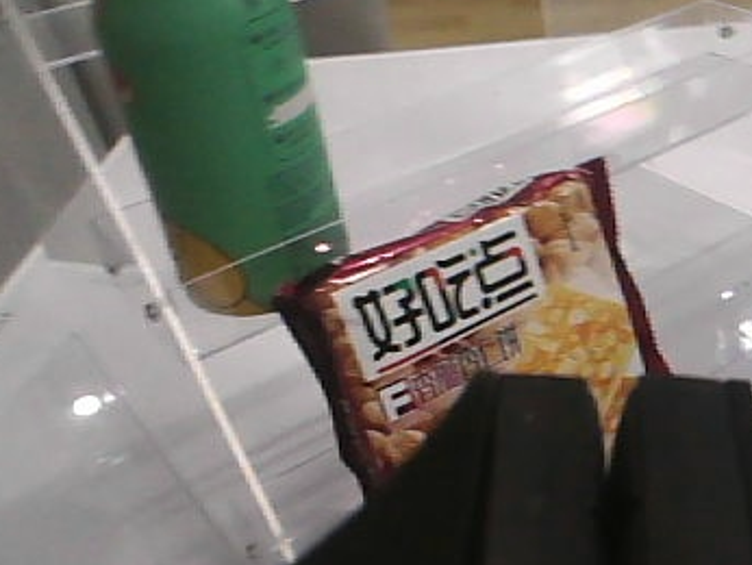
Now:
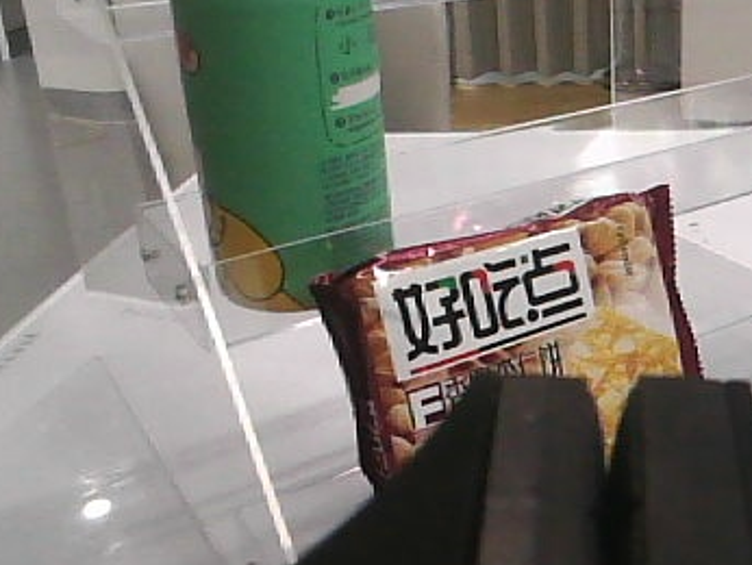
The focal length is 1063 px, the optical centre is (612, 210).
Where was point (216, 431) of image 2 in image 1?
[198, 407]
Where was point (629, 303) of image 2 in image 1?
[577, 277]
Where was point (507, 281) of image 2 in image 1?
[459, 275]
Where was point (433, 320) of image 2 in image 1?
[394, 321]
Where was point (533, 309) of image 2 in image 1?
[487, 297]
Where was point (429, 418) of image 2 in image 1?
[400, 410]
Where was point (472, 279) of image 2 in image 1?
[426, 277]
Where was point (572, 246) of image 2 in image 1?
[518, 233]
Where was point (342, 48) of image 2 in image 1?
[272, 69]
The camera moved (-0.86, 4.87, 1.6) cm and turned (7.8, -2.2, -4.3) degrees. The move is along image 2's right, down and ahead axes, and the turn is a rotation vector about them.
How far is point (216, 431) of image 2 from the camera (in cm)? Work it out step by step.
In image 1: (198, 407)
Lens distortion: small
Corrected for the turn = (198, 407) rotated by (-7.8, 2.2, 4.3) degrees = (212, 526)
Parallax in y = 526 - 431 = 95 px
Pixels from centre = 526 - 210 = 316 px
Depth = (focal length * move down - pixels from centre * move ahead) / parallax = (1063 * 4.87 - 316 * 1.6) / 95 = (5176.81 - 505.6) / 95 = 4671.21 / 95 = 49.2 cm
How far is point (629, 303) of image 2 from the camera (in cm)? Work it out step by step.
In image 1: (577, 277)
Lens distortion: small
Corrected for the turn = (577, 277) rotated by (-7.8, 2.2, 4.3) degrees = (607, 423)
Parallax in y = 423 - 303 = 120 px
Pixels from centre = 423 - 210 = 213 px
Depth = (focal length * move down - pixels from centre * move ahead) / parallax = (1063 * 4.87 - 213 * 1.6) / 120 = (5176.81 - 340.8) / 120 = 4836.01 / 120 = 40.3 cm
